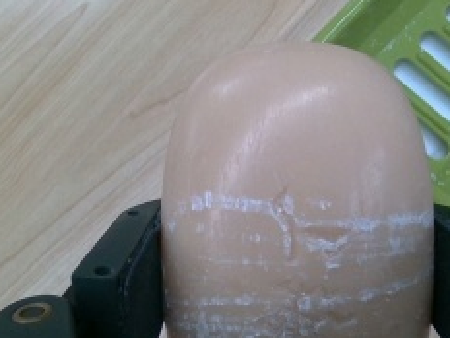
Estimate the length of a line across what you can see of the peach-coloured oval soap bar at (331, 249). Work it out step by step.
Actual span ~ 5.2 cm
Opposite edges: (163, 249), (431, 249)
Apparent span = 431 - 163 = 268 px
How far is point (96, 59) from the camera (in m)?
0.200
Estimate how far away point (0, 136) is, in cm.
19.8
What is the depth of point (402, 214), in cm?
7.7
